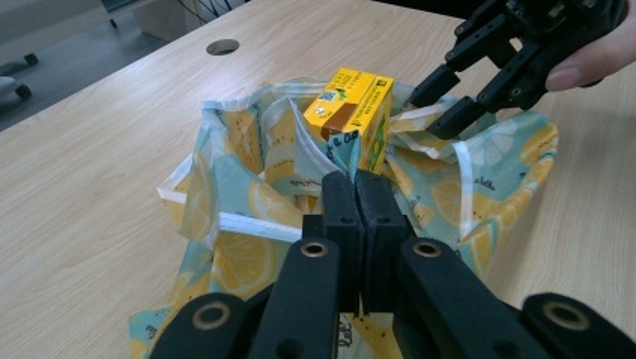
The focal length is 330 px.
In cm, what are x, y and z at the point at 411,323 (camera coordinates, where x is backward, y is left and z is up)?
(-7.1, -2.0, -3.2)

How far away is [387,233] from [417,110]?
23.0 cm

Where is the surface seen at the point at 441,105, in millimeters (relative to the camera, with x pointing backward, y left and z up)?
(-282, -107, 64)

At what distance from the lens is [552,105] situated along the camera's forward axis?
0.348 meters

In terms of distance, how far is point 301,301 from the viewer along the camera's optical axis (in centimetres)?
5.6

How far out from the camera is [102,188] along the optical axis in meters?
0.310

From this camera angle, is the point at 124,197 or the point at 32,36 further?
the point at 32,36

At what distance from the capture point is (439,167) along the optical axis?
10.68 inches

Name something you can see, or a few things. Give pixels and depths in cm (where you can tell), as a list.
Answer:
- carton (352, 111): 19.3 cm
- cloth (238, 149)

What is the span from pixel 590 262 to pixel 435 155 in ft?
0.434

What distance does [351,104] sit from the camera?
0.198 metres

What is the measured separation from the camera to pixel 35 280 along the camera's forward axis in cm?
25.1

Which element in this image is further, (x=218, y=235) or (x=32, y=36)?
(x=32, y=36)

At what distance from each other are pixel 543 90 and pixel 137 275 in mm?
318

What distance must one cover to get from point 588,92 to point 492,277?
274mm

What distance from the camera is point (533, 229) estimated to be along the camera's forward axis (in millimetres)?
254

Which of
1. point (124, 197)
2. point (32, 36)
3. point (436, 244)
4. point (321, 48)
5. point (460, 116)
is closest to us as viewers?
point (436, 244)

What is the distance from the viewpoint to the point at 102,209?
0.964ft
